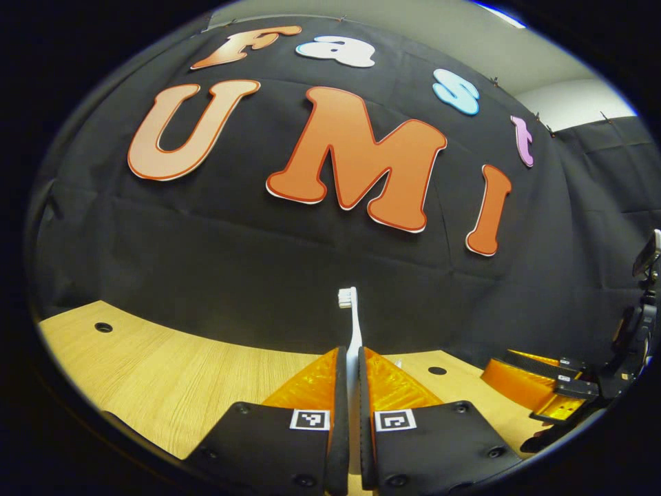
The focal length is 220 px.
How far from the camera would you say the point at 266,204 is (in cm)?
42.8

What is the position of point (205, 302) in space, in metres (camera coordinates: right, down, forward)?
(-0.287, 0.136, 0.423)

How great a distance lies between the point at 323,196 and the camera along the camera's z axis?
0.448 m

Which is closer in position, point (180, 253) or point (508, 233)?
point (180, 253)

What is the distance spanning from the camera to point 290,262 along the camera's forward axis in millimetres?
452

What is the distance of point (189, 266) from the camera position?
16.06 inches

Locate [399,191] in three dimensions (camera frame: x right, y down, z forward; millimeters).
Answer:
(161, -152, 480)

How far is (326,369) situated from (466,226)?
59.5 centimetres

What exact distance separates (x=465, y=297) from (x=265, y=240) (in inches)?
23.26

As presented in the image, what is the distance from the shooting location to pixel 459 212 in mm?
519

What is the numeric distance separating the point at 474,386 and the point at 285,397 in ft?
1.751

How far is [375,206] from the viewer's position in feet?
1.554

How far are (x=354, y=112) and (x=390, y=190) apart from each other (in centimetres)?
23.9

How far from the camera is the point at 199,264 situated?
16.25 inches

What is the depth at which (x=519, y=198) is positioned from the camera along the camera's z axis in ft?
1.875

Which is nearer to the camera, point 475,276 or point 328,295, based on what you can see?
point 328,295

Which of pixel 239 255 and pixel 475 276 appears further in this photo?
pixel 475 276

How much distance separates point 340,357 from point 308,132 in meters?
0.476

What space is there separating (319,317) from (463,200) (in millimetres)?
525

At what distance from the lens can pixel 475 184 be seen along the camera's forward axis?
1.708ft

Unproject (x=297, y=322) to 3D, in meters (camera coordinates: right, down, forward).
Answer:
(-0.078, 0.192, 0.470)
